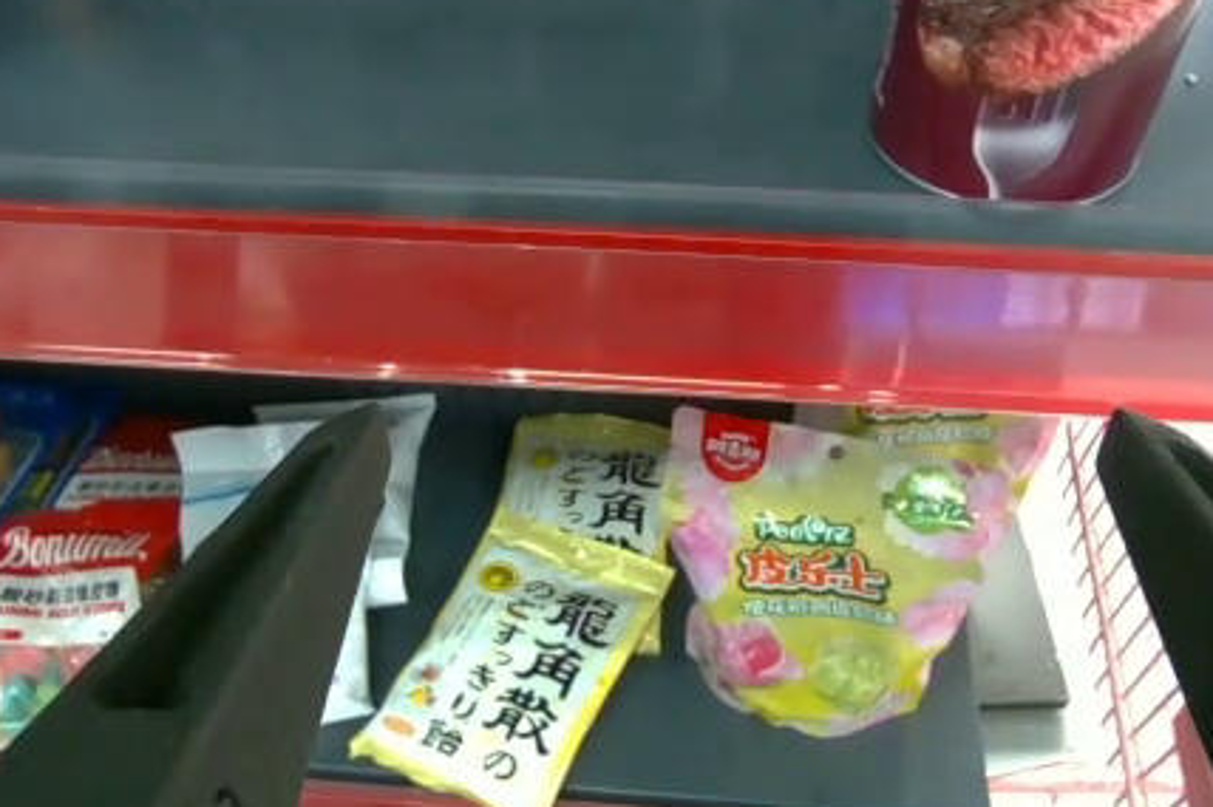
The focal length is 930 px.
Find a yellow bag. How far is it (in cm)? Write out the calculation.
Position in the image: (491, 706)
Edge pixels: (446, 787), (576, 539)
Size in pixels = sqrt((576 - 446)^2 + (787 - 539)^2) = 280 px
Real size ≈ 18.1 cm
Distance from the camera = focal length * real size / size in pixels = 930 * 18.1 / 280 = 60.1 cm
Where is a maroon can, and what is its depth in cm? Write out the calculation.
Position in the image: (1033, 46)
Edge pixels: (877, 80), (1166, 80)
Size in pixels = 1166 - 877 = 289 px
Real size ≈ 6.3 cm
Distance from the camera = focal length * real size / size in pixels = 930 * 6.3 / 289 = 20.3 cm
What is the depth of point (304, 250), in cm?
23.3
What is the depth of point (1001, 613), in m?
1.151
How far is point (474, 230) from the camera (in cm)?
22.8
